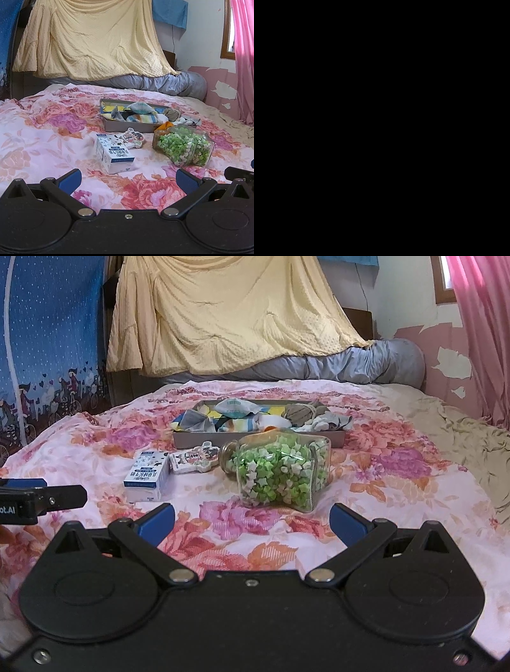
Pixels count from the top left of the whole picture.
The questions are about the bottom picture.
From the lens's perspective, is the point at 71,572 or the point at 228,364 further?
the point at 228,364

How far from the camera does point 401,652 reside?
0.033 m

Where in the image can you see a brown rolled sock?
[300, 413]

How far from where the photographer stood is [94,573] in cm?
5.2

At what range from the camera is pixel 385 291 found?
1226mm

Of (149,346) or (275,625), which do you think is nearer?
(275,625)

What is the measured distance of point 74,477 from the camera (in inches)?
13.43

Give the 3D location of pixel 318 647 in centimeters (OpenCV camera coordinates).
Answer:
(1.2, 3.5, 3.7)

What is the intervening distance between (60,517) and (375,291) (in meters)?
2.296

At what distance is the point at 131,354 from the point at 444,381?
1.729 meters

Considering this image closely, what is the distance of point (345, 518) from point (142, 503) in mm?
304

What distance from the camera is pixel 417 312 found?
950 mm

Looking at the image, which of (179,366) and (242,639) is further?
(179,366)

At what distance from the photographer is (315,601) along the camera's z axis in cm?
5.0

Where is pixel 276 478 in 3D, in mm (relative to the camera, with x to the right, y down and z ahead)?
(26, 8, 304)

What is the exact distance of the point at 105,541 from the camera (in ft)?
0.257

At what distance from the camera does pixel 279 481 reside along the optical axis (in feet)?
1.001

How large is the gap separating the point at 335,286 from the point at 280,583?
217.1cm

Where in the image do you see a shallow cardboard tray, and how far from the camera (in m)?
(191, 440), 0.455 m

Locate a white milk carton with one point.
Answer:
[148, 477]
